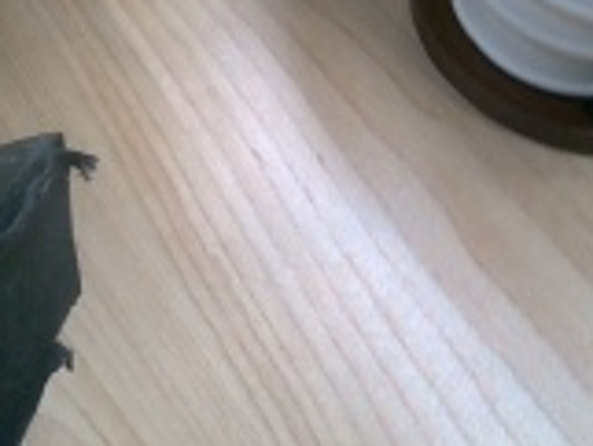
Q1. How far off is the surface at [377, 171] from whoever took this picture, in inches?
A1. 8 in

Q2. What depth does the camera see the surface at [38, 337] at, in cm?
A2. 9 cm

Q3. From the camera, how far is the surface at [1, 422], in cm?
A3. 8 cm

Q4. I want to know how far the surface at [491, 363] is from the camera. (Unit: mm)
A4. 193 mm

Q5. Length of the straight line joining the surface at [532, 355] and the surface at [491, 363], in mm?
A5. 10 mm

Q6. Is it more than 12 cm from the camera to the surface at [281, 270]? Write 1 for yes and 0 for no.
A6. 1

